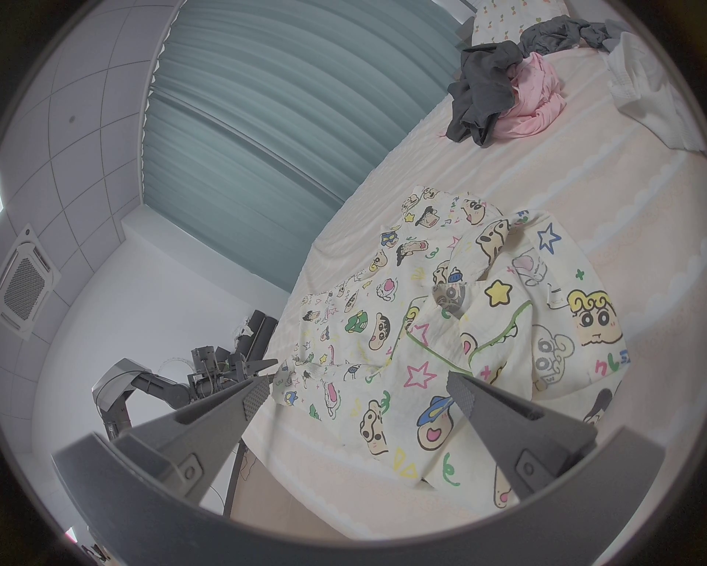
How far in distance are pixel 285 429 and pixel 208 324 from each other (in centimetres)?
228.3

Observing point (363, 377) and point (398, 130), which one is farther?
point (398, 130)

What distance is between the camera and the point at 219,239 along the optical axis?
2052mm

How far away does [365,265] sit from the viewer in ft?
1.429

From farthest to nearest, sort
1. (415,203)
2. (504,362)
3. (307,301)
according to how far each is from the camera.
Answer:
(307,301), (415,203), (504,362)

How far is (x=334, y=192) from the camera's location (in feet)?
5.131

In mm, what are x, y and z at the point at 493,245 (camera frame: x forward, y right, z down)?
(152, 132, -35)

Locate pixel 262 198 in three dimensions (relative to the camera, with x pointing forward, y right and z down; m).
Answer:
(1.657, -0.883, -0.823)

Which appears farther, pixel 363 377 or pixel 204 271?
pixel 204 271

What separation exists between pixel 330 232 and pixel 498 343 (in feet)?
3.523

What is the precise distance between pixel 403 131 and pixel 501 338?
154.7 centimetres

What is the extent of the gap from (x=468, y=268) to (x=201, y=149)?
226.7cm

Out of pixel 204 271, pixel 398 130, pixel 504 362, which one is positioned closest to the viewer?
pixel 504 362

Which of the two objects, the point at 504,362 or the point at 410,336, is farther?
the point at 410,336

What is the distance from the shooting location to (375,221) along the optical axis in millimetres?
544

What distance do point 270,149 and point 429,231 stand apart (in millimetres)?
1676

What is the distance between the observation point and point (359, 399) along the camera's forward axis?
0.188 m

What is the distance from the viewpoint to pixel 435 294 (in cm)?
17.4

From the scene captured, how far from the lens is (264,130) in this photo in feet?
3.898

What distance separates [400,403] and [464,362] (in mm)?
64

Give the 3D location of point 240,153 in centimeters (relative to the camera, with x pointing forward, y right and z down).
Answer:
(132.3, -99.9, -114.8)

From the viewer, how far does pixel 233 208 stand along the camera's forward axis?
1742mm

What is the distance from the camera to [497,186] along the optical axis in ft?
0.661
